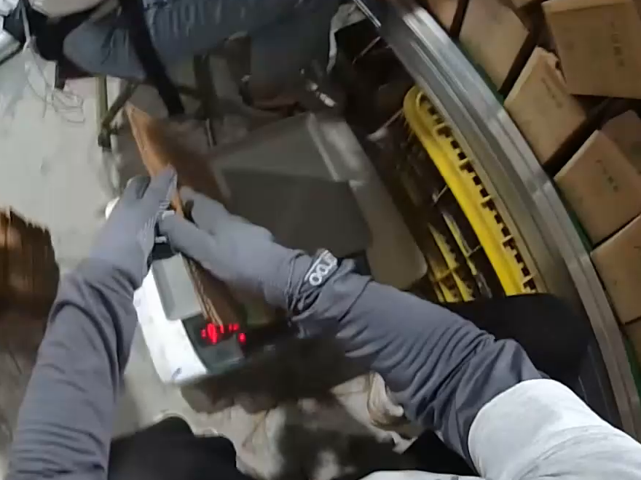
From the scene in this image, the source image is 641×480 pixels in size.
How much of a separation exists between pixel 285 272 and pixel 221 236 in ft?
0.22

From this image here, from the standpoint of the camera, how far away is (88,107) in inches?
36.95

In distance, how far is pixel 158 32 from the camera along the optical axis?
592mm

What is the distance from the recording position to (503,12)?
46.2 centimetres

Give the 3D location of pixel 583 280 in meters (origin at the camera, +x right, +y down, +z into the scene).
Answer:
(0.322, 0.051, 0.470)

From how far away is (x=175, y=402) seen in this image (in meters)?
0.76

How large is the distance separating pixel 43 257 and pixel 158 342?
1.108 ft

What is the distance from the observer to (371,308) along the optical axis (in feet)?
1.23

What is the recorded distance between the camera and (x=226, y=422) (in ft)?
2.48

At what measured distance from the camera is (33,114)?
2.951ft

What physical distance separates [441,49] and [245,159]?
338 millimetres

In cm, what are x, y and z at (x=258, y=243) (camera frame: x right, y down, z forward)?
(-5.6, 0.3, 39.9)

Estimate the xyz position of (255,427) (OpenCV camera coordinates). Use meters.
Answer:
(-0.100, 0.336, 0.747)

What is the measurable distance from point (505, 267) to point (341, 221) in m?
0.25

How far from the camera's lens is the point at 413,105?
624 mm

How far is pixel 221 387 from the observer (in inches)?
30.56
